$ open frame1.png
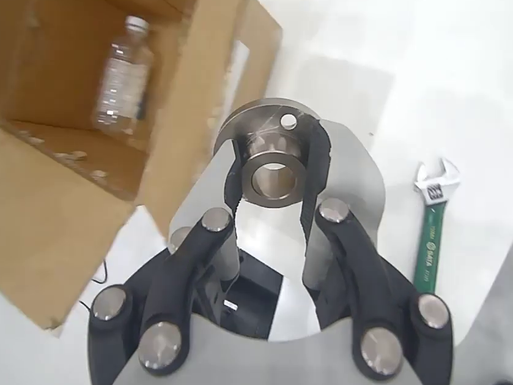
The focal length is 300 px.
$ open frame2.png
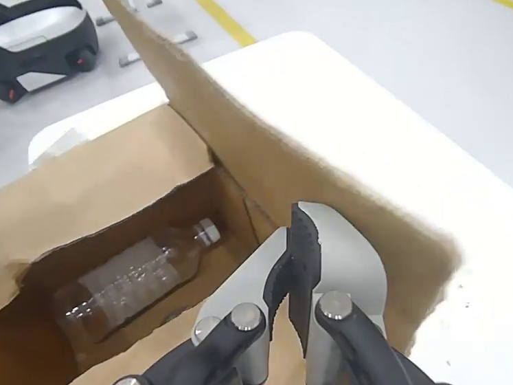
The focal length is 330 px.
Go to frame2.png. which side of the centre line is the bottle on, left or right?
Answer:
left
